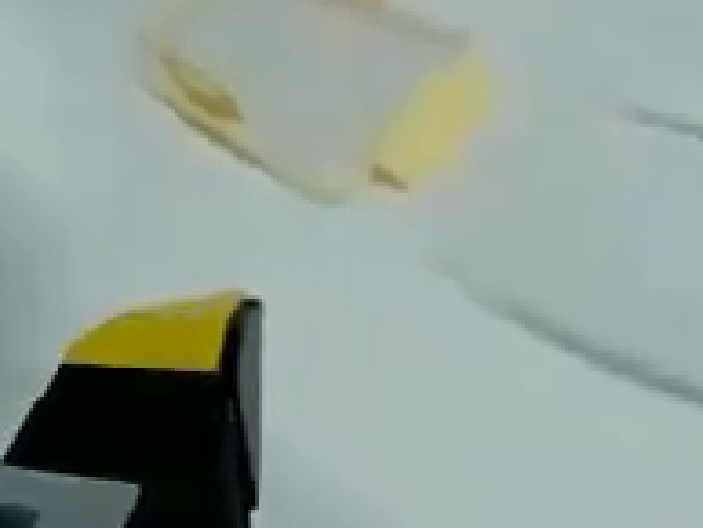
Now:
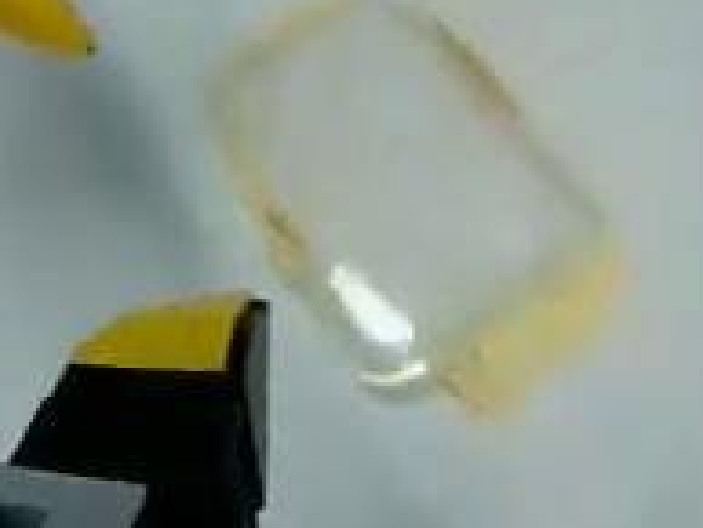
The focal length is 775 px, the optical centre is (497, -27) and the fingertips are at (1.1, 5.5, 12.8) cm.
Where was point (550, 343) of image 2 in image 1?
[444, 124]
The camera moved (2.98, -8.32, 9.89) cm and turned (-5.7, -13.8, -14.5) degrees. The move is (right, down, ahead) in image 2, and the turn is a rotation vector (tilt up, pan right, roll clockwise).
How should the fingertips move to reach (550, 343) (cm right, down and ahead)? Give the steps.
Same point in image 1: (444, 124)
Lens distortion: too large to triangulate
Depth ≈ 23.0 cm
Right of the camera ≈ 1.7 cm
Down from the camera ≈ 12.0 cm
From the fingertips = (right, down, depth) - fingertips = (1.7, 12.0, 23.0) - (1.1, 5.5, 12.8) = (0.6, 6.5, 10.2) cm
If I closed now, would that point be between the fingertips? no
